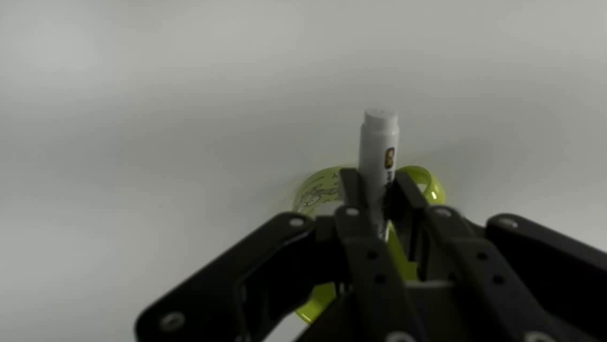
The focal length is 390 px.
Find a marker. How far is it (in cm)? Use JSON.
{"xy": [379, 141], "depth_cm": 15.2}
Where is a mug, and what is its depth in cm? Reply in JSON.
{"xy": [319, 189], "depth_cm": 28.8}
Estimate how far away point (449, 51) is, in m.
0.30
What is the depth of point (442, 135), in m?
0.32
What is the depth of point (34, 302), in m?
0.36
